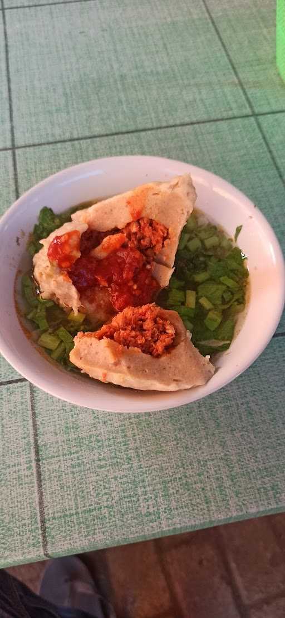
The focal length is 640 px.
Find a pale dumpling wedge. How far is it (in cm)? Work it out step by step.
Pixel: (118, 215)
Edges: (38, 282), (194, 190)
Size in pixels = sqrt((194 - 38)^2 + (282 - 190)^2) = 181 px
Physical size: about 9.5 cm
Depth = focal length * physical size / size in pixels = 640 * 9.5 / 181 = 33.6 cm
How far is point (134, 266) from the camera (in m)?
0.328
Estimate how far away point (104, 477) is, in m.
0.329
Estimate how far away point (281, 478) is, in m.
0.330
